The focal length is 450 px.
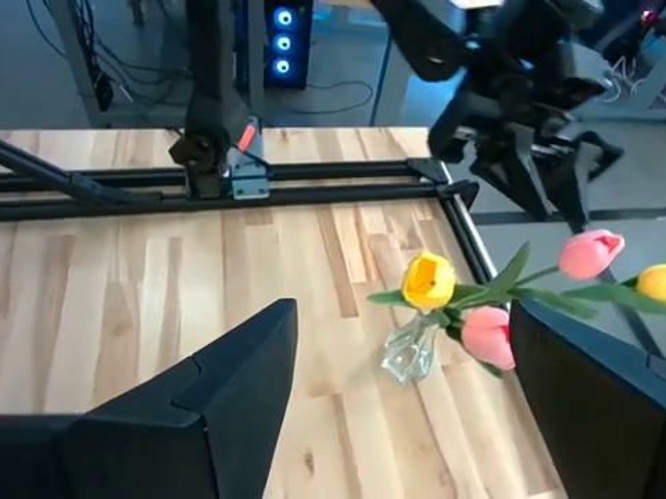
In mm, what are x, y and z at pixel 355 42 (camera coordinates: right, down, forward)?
(141, -1251, 2703)

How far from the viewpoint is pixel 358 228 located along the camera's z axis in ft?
2.263

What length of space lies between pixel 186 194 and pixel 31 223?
198 mm

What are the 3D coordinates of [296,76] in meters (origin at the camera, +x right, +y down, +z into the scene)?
(-0.178, -0.855, 2.248)

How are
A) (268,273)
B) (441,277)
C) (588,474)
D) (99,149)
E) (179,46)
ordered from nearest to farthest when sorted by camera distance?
1. (588,474)
2. (441,277)
3. (268,273)
4. (99,149)
5. (179,46)

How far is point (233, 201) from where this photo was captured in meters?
0.675

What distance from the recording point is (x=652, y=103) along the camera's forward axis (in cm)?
265.7

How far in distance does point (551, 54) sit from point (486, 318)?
0.251 metres

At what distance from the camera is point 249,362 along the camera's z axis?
74 millimetres

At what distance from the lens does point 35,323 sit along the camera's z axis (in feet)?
1.787

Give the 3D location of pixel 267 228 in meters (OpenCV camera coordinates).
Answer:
(-0.094, -0.032, 0.670)

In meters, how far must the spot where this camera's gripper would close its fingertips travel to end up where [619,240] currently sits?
0.238

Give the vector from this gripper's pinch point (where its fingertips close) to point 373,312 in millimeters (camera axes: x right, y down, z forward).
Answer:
(35, 66, 494)

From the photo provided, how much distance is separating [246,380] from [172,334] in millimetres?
519

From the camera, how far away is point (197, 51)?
1.674 feet

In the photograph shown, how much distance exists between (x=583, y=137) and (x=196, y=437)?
0.430 m

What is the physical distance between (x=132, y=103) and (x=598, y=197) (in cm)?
212.9

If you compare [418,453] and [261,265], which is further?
[261,265]

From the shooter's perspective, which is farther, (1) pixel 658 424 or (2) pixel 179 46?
(2) pixel 179 46

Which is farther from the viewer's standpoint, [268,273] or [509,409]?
[268,273]

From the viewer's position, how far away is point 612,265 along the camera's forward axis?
1.870 metres

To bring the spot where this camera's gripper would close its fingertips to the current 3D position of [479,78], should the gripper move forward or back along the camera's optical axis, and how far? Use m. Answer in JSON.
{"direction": "forward", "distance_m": 0.306}

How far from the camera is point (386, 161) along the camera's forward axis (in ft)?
2.502

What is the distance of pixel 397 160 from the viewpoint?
768 mm

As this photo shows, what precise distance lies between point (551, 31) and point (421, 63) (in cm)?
11.8

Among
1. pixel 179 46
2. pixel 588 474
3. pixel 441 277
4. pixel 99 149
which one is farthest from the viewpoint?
pixel 179 46

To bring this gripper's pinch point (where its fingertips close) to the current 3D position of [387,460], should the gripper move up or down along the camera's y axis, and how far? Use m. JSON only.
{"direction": "down", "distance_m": 0.212}
